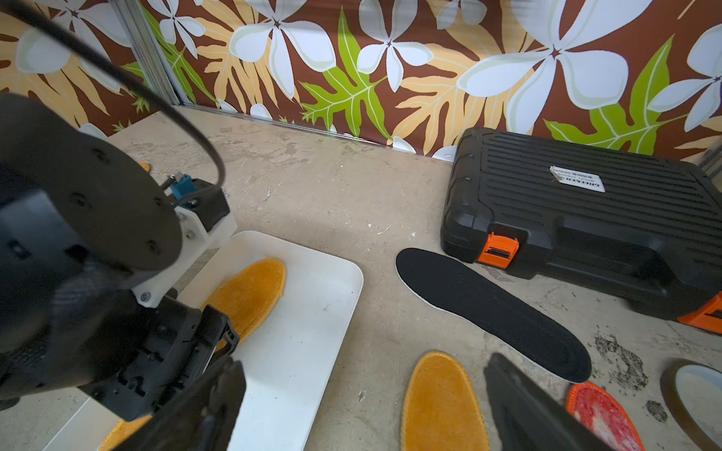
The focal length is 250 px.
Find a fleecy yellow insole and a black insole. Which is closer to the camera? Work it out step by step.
Fleecy yellow insole: pixel (442, 421), depth ≈ 24.2 cm
Black insole: pixel (447, 284), depth ≈ 33.9 cm
Depths: 24.2 < 33.9
Closer to the camera: fleecy yellow insole
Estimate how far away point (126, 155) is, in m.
0.116
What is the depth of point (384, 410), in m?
0.251
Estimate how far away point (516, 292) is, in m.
0.344
